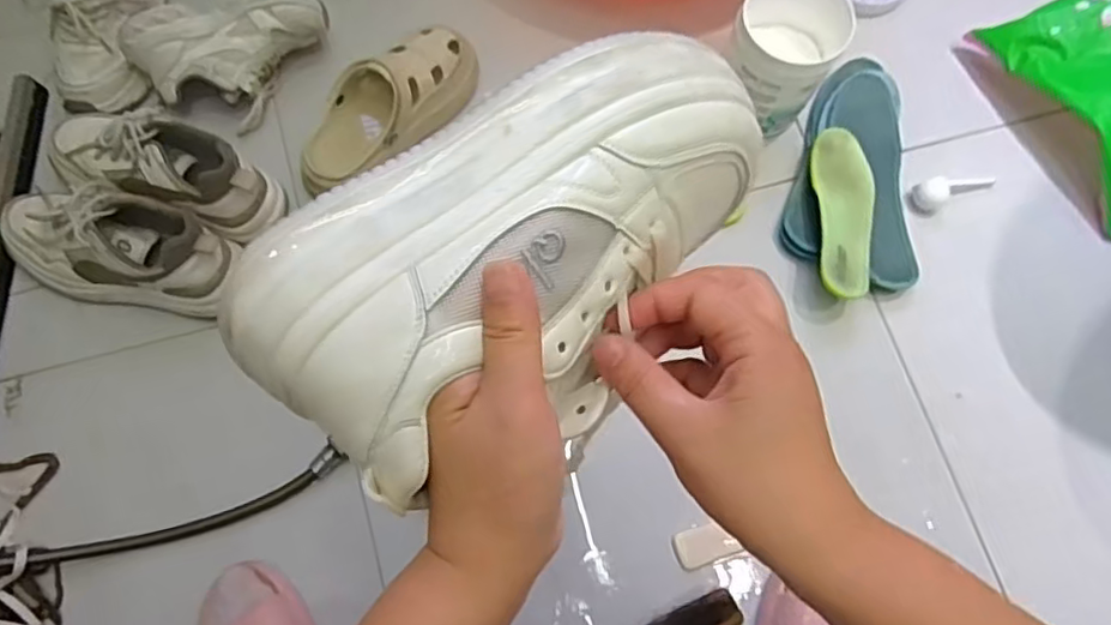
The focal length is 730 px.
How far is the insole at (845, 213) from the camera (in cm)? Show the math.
Edges: (835, 128), (853, 300)
Actual size ≈ 19.1 cm
Apparent size = √((853 − 835)² + (300 − 128)²) = 173 px
Distance from the camera = focal length × actual size ÷ apparent size = 730 × 19.1 ÷ 173 = 80.6 cm
